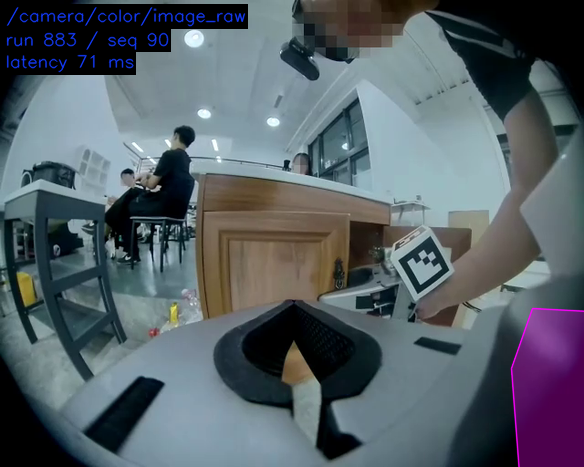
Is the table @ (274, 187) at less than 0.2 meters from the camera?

No.

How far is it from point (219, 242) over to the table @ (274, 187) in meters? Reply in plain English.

Looks like 0.152 meters.

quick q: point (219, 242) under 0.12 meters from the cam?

No.

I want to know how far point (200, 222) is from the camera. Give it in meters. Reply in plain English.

Approximately 0.216 meters.

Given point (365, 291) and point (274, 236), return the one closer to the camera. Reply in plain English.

Closer: point (365, 291)

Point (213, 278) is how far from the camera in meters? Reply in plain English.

Its depth is about 0.227 meters.

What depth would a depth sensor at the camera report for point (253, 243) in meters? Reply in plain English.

Looks like 0.246 meters.

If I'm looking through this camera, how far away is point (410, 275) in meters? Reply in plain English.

Roughly 0.130 meters.

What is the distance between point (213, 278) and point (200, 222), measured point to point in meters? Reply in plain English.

Estimated: 0.106 meters.

